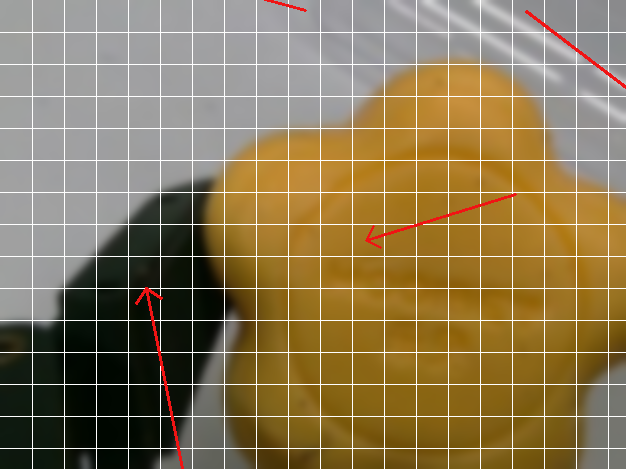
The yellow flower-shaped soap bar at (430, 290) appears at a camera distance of 6.8 cm.
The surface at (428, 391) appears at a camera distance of 7.0 cm.
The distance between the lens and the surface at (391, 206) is 6.7 cm.
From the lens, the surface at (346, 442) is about 7.3 cm away.
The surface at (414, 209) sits 6.7 cm from the camera.
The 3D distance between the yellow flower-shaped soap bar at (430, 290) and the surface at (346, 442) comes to 2.1 cm.
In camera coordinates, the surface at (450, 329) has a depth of 6.9 cm.
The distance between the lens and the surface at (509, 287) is 6.7 cm.
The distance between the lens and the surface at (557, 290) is 6.6 cm.
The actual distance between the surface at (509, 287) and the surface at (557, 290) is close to 0.5 cm.
